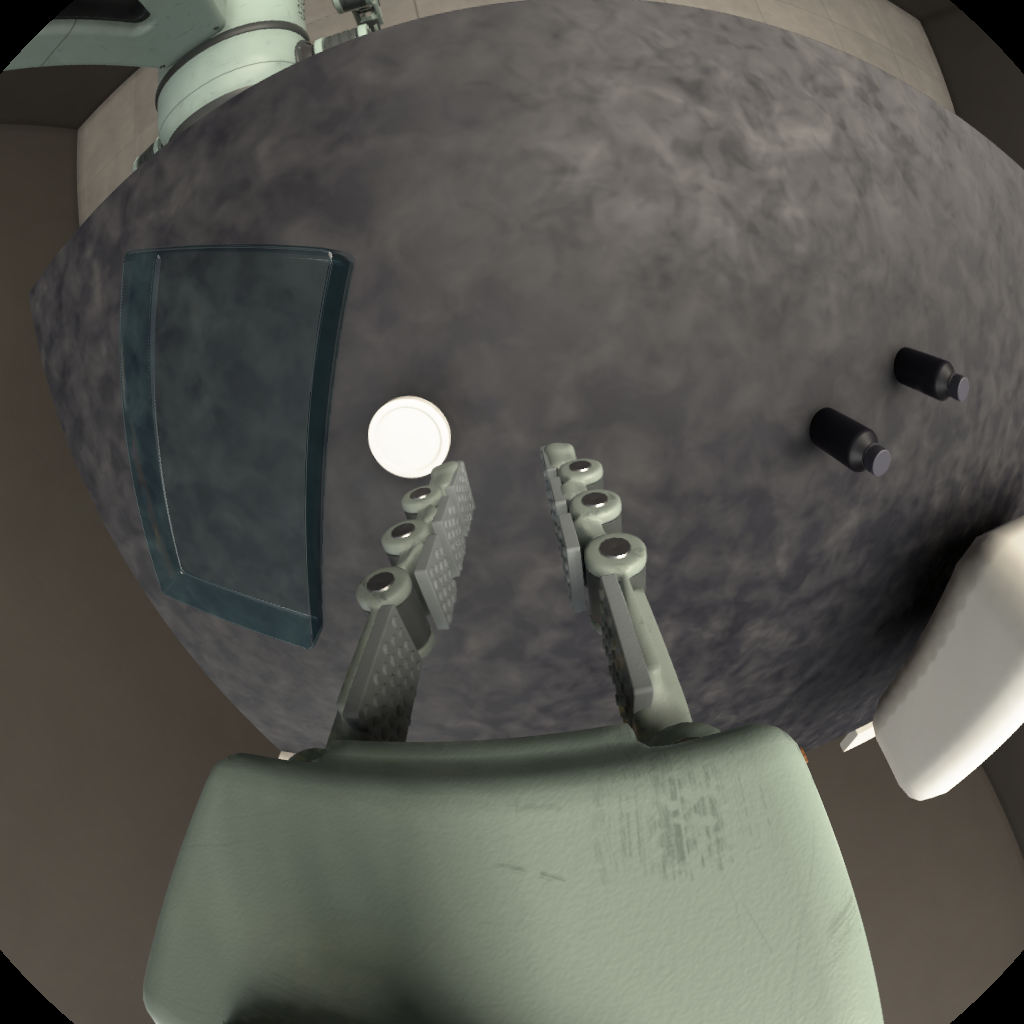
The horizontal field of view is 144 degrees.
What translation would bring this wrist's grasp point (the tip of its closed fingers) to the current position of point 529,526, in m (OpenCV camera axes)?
(0.018, 0.017, 0.205)

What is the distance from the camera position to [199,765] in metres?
1.090

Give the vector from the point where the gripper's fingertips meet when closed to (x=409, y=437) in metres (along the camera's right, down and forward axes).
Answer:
(-0.071, -0.048, 0.130)

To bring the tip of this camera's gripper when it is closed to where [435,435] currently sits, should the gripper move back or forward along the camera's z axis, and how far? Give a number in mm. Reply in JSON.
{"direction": "forward", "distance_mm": 129}

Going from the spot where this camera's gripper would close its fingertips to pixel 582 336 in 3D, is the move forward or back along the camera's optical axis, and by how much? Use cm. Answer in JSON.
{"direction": "forward", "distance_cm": 12.4}

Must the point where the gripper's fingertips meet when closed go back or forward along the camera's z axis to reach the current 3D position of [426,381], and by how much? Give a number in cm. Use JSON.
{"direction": "forward", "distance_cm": 14.2}

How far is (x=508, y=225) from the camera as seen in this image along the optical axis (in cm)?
23.3

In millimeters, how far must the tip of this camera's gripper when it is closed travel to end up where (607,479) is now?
201

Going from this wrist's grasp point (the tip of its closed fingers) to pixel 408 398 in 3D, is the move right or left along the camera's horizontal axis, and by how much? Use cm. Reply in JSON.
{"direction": "left", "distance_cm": 6.9}

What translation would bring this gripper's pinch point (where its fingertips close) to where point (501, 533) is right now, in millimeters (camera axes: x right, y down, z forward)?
(-7, 24, 209)

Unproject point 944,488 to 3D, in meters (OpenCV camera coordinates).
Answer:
(0.587, -0.032, 0.324)

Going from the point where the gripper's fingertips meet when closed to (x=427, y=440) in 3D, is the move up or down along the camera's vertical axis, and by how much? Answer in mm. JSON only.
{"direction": "up", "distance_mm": 46}

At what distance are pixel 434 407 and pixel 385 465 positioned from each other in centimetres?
5.8

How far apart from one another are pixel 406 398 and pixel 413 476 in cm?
5.9

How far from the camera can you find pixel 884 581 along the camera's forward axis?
1.313 feet

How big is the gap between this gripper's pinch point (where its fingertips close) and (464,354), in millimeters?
175

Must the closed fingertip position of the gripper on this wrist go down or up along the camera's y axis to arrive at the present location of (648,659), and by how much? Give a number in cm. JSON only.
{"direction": "down", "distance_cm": 3.0}

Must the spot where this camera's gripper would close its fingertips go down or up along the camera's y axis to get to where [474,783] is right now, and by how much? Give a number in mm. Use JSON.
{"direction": "down", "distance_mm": 35}

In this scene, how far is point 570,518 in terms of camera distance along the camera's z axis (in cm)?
10.9

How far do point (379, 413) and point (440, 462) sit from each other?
2.22 inches
